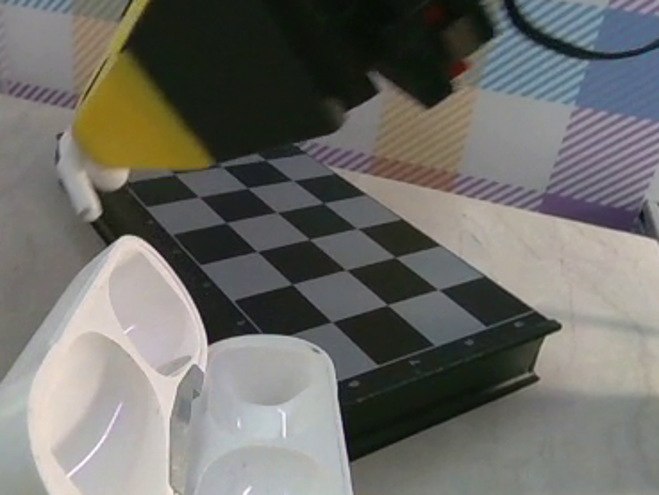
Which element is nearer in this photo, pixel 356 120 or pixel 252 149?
pixel 252 149

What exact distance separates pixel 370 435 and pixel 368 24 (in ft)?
0.78

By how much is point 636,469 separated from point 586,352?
9.9 cm

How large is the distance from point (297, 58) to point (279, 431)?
0.11m

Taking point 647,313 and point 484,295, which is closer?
point 484,295

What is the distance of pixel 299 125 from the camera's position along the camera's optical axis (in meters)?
0.17

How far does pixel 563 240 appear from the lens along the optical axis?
60.4cm

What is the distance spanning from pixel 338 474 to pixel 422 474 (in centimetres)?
29.6

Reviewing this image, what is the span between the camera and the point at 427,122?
72.0cm

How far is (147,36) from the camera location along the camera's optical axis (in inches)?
6.15

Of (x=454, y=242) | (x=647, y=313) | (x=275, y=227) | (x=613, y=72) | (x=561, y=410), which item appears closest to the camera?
(x=561, y=410)

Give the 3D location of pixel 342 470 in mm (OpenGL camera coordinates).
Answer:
(1, -24, -75)

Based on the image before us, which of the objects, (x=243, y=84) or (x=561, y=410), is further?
(x=561, y=410)

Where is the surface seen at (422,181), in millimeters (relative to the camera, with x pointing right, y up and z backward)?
(95, 68, -747)

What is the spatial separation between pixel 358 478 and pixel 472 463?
0.06 m

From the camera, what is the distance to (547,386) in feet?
1.41

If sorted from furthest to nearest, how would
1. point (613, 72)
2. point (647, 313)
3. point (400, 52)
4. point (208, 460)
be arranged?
point (613, 72)
point (647, 313)
point (400, 52)
point (208, 460)

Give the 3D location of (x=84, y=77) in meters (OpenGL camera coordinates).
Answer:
(-0.278, 0.193, -0.781)

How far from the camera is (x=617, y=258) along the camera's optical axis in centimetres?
58.8

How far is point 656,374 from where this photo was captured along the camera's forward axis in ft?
1.50

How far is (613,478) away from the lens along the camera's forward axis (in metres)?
0.37

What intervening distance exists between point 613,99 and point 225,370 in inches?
25.64

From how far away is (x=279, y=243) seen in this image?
44.8cm
